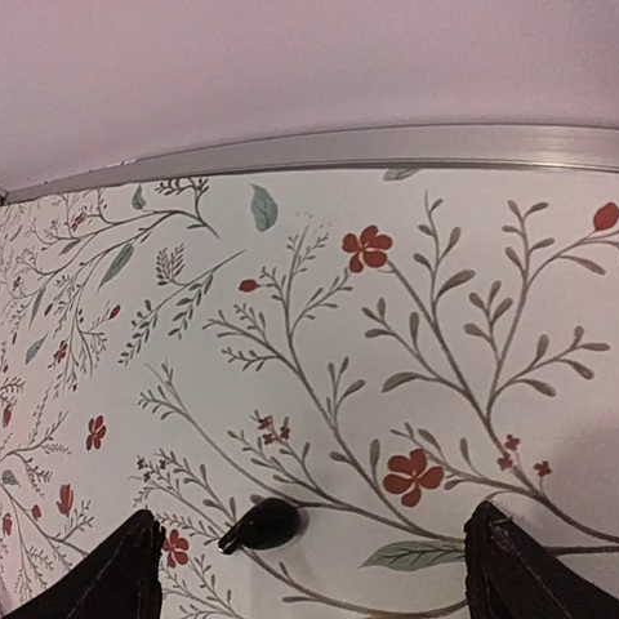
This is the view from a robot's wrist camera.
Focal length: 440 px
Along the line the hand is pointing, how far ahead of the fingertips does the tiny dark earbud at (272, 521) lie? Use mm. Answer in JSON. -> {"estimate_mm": 14}
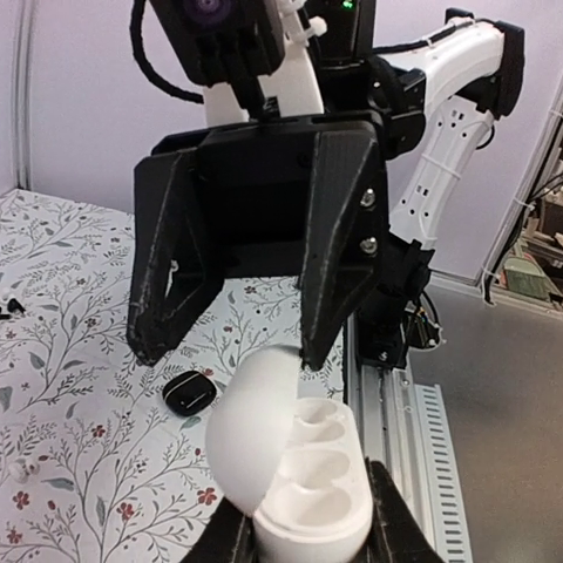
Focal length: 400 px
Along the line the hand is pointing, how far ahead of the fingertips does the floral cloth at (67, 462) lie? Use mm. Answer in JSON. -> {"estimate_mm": 126}
